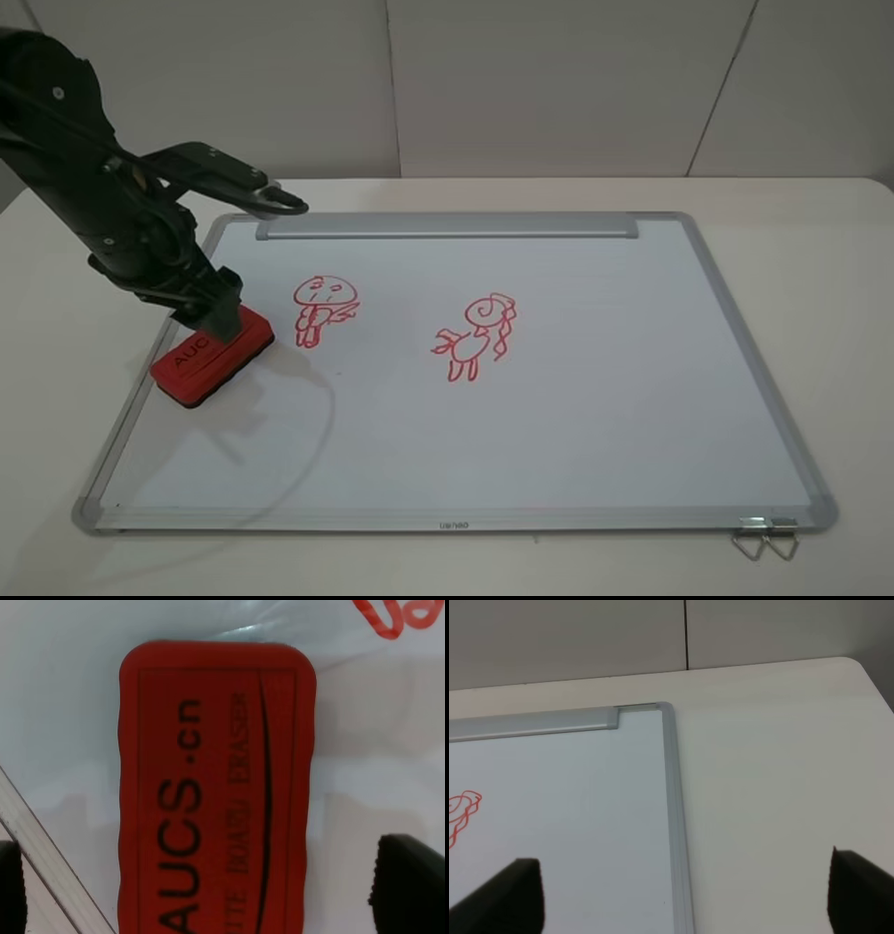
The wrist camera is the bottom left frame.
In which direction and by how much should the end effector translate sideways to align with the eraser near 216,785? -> 0.7 cm right
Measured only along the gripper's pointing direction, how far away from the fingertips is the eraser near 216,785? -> 3.8 cm
